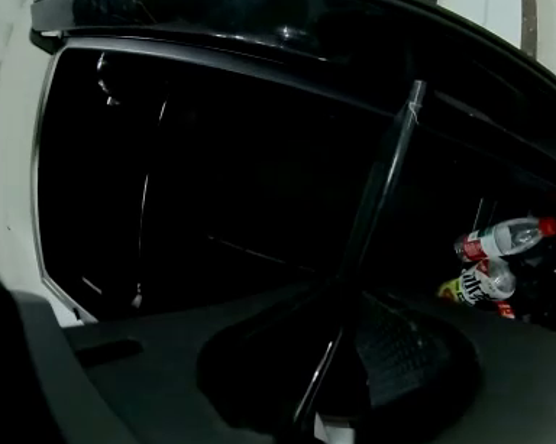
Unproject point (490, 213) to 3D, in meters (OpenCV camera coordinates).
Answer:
(0.463, 0.002, 0.340)

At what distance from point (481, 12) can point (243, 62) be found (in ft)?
3.148

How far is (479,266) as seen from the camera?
287 mm

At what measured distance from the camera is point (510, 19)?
10.74 inches

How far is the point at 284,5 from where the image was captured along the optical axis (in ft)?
0.273

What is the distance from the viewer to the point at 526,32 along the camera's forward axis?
0.264 meters

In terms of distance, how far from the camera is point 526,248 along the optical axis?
22.1 cm

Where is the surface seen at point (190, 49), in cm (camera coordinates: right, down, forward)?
(-7.6, -12.4, 13.8)

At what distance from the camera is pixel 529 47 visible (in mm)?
282

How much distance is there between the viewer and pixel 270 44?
11.3 centimetres

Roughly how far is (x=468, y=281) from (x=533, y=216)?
17.2 centimetres

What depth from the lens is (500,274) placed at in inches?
9.84

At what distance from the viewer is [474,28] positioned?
2.02 inches

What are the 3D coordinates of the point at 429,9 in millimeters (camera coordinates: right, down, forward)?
(65, -101, 56)
